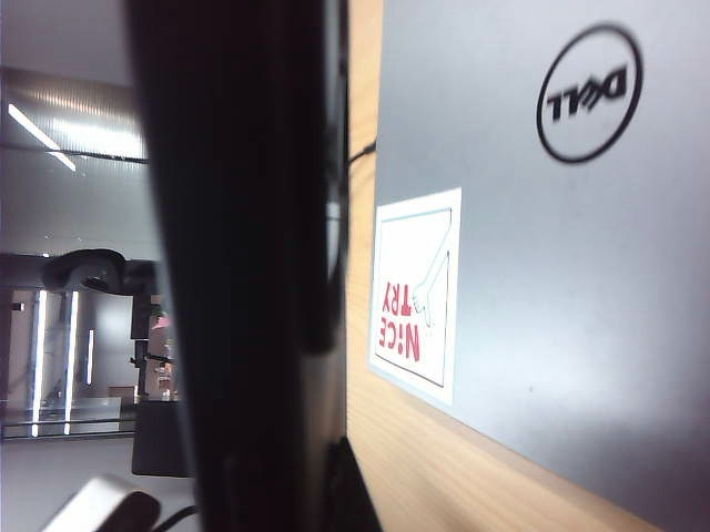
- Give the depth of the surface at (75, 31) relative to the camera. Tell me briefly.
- About 3.98 m.
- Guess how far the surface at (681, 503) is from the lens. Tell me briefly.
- I'd estimate 0.11 m.
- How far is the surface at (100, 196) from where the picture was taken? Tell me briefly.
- It's 4.61 m away.
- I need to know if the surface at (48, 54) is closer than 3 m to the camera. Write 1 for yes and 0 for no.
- 0
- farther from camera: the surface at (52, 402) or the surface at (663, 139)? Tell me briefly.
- The surface at (52, 402) is more distant.
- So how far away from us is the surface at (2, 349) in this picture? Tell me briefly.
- Roughly 4.50 m from the viewpoint.
